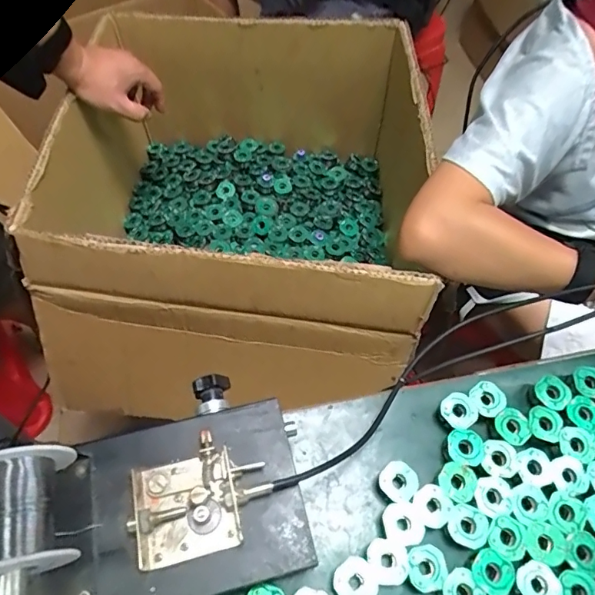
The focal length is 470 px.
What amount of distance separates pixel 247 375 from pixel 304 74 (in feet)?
1.640

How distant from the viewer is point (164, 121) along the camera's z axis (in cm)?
85.6

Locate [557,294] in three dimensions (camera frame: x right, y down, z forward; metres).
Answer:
(0.252, -0.003, 0.461)

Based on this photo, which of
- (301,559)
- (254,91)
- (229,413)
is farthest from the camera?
(254,91)

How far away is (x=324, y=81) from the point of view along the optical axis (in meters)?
0.770

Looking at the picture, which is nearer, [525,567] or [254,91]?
[525,567]

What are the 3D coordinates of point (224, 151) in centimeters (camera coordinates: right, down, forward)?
(-13.1, -26.2, 84.5)

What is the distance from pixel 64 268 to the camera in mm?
491

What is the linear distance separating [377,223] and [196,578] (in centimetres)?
61.3

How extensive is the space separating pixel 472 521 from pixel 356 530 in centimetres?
9.3

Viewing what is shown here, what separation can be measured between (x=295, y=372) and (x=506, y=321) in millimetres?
376

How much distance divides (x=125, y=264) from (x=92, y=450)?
20.1 centimetres

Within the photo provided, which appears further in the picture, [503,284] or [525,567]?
[503,284]

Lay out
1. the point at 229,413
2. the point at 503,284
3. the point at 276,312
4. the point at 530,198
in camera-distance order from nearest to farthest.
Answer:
the point at 229,413 < the point at 503,284 < the point at 276,312 < the point at 530,198

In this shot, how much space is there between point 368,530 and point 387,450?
70 millimetres

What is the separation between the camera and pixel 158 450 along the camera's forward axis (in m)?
0.353

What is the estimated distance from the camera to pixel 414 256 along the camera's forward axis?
487 millimetres

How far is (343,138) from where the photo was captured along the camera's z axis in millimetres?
835

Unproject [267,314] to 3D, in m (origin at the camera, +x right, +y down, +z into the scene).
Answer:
(-0.033, 0.019, 0.523)

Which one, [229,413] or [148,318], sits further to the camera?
[148,318]

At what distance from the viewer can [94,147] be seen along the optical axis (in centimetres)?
67.1

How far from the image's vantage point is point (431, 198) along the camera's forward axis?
47.3 centimetres

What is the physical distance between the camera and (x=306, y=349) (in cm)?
55.9
